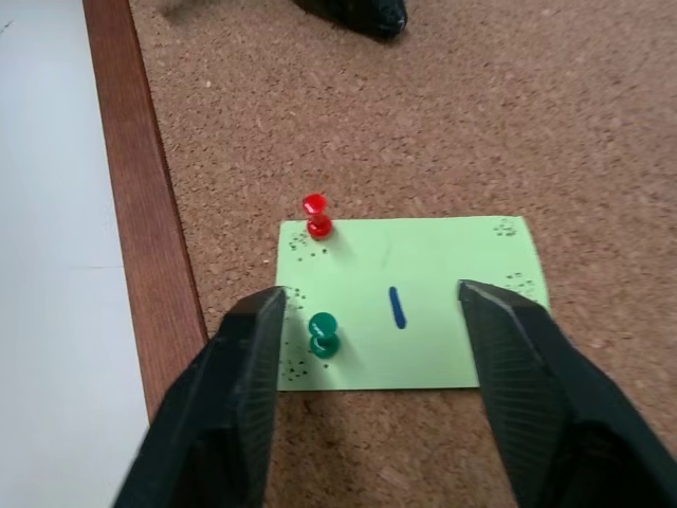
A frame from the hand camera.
Query: What is the true 3D distance from the green pushpin at (323,333) to the red pushpin at (315,214) (centimeters)? Answer in JSON.
Result: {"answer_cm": 3.2}
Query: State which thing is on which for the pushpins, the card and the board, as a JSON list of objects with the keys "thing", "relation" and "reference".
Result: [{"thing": "red pushpin", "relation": "on", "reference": "pale green card"}, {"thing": "green pushpin", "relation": "on", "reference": "pale green card"}, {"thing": "pale green card", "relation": "on", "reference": "cork board"}]
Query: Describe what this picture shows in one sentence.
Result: Two dark gripper fingers reach over a pale green card with a blue mark and pinholes on it, with a red pushpin and a green pushpin in the card, on a wood-framed cork board.
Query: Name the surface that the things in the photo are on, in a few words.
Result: A cork board with a wooden frame
